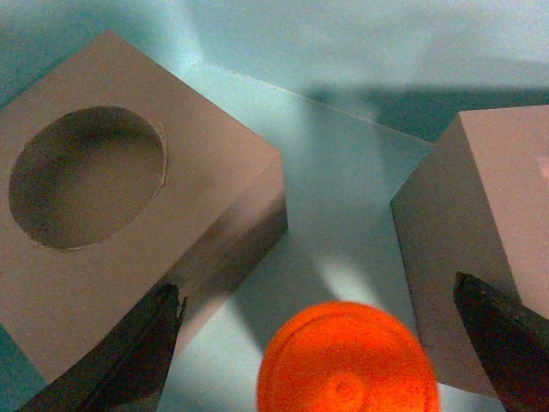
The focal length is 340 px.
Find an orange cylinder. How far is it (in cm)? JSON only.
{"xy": [347, 366], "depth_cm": 8.2}
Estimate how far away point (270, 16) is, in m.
0.168
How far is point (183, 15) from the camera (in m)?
0.191
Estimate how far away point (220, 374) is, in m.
0.157
